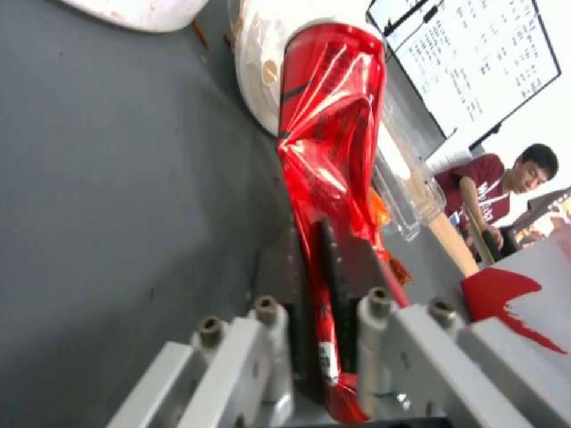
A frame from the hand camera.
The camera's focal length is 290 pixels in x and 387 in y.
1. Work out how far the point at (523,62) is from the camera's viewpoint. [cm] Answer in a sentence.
The estimated depth of the point at (523,62) from the camera is 225cm.
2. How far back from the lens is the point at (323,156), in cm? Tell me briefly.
The camera depth at the point at (323,156) is 14cm.
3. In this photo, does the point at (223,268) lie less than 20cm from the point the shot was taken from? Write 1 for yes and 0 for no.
1
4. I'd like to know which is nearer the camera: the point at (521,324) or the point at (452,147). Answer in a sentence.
Between the point at (521,324) and the point at (452,147), the one more in the foreground is the point at (521,324).
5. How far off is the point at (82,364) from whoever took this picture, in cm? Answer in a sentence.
The photo places the point at (82,364) at a depth of 7cm.
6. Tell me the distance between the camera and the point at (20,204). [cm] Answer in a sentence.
Judging by eye, the point at (20,204) is 8cm from the camera.
